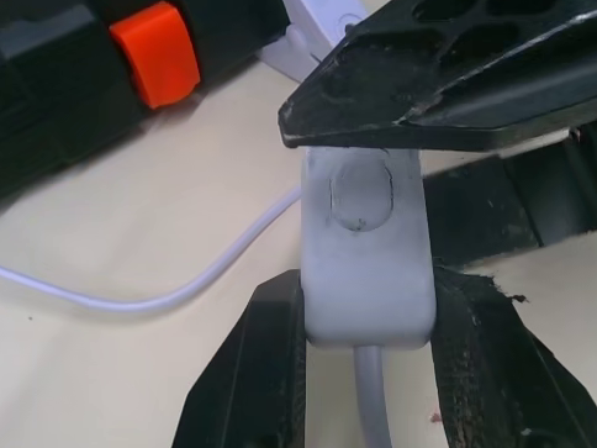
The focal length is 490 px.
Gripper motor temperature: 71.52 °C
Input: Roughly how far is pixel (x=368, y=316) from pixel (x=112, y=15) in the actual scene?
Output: about 186mm
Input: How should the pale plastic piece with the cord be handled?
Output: Grip it by its hard body and avoid pulling on the cord.
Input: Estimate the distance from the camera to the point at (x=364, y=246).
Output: about 86mm
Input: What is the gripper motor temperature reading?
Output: 71.52 °C
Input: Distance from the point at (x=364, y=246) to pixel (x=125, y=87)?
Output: about 175mm
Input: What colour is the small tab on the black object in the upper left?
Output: Orange-red
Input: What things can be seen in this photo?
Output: Black gripper fingers, a pale plastic block, pale cord, a black case-like object
